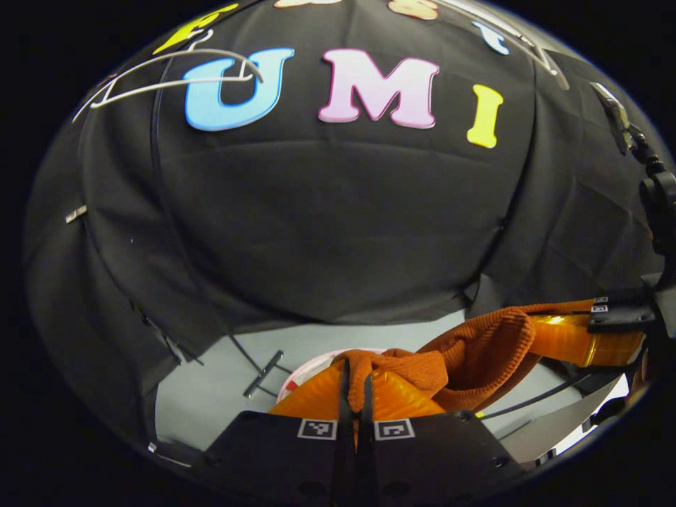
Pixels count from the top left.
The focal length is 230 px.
distance camera the point at <312, 141>
[cm]
About 54.1 cm.

distance camera the point at <232, 141>
[cm]
About 49.2 cm.

distance camera the point at <394, 292>
[cm]
About 94.3 cm.

